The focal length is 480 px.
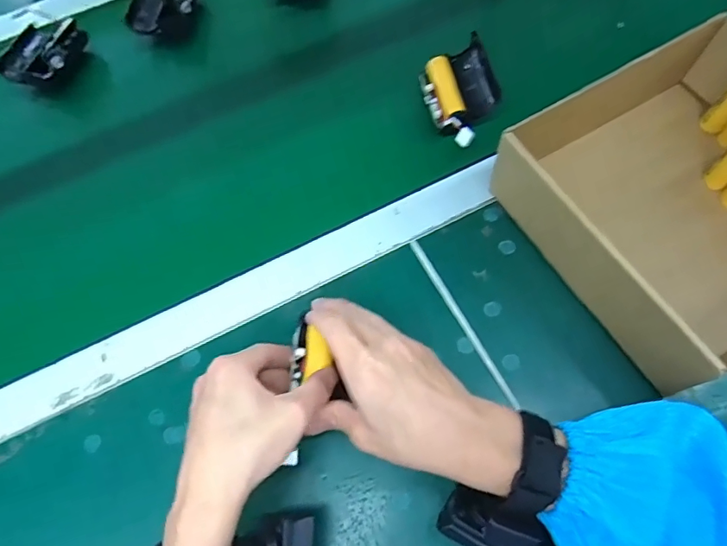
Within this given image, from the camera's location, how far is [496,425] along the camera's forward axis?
28.2 centimetres

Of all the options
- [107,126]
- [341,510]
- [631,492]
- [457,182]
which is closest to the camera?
[631,492]

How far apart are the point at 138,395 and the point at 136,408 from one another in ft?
0.04

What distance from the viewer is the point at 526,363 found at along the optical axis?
0.38 meters

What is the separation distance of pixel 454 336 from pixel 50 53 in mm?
496

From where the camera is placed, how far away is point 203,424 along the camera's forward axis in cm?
28.2

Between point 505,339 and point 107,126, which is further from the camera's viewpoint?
point 107,126

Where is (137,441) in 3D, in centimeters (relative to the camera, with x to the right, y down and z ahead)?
(-17.3, 13.0, 36.7)

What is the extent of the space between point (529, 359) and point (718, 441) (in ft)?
0.45

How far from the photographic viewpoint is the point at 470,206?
438 millimetres

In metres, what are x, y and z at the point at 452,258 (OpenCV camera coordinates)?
(0.078, -0.011, 0.417)

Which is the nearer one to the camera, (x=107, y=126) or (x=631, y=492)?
(x=631, y=492)

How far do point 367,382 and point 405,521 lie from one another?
122 millimetres

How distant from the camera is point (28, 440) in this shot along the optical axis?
0.37 m

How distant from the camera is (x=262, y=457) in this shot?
0.897 ft

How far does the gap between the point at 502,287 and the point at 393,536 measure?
21.3 centimetres

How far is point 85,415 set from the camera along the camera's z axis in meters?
0.38

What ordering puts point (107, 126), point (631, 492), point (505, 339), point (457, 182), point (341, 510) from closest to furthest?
point (631, 492), point (341, 510), point (505, 339), point (457, 182), point (107, 126)

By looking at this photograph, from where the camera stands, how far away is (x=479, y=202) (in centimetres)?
43.8

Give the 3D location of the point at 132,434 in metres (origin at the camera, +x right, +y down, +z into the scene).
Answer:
(-0.178, 0.126, 0.370)

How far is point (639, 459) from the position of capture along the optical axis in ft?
0.85

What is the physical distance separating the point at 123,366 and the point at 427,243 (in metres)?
0.28

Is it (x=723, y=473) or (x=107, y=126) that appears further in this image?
(x=107, y=126)
